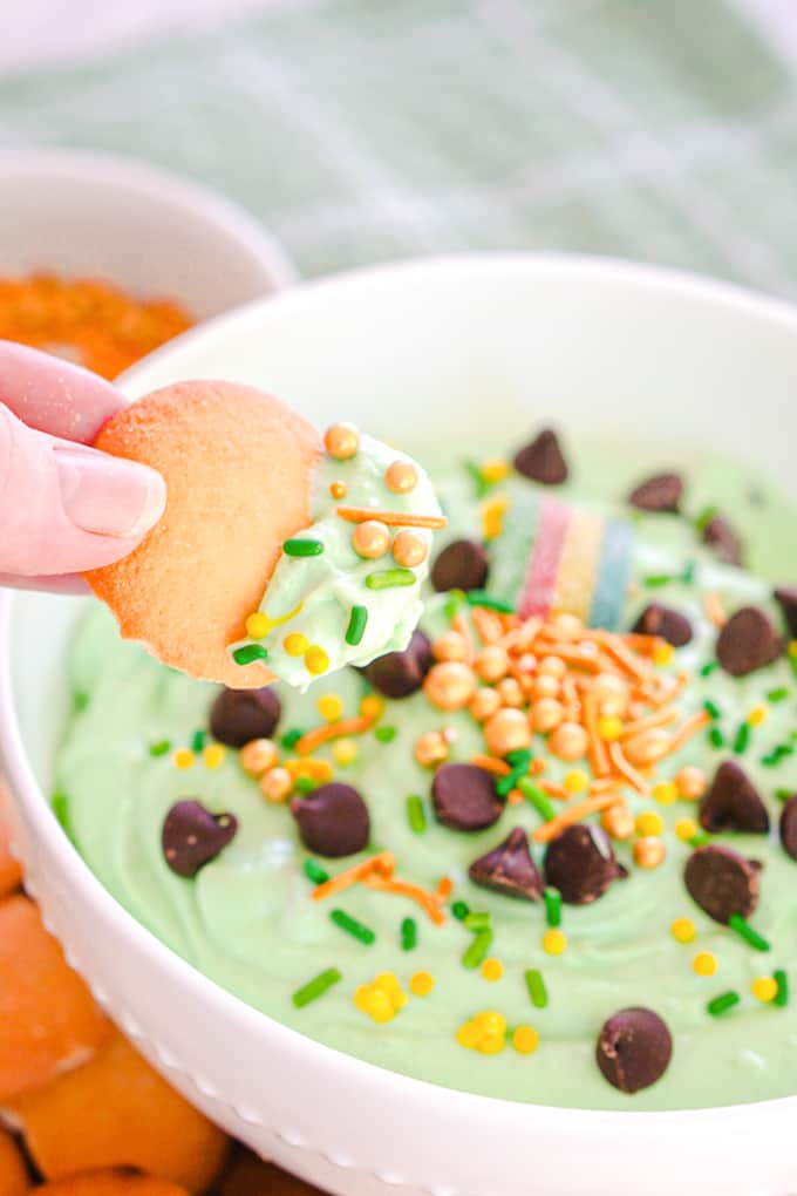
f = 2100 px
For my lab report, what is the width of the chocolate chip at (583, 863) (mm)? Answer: 11 mm.
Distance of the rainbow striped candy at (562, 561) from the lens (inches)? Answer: 12.7 in.
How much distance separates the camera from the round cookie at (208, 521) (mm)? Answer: 263 mm.
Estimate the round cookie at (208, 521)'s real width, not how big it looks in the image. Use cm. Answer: 3.7 cm.
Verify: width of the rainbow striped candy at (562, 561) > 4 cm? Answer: No.
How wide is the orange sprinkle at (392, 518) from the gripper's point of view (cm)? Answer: 0.2 cm.
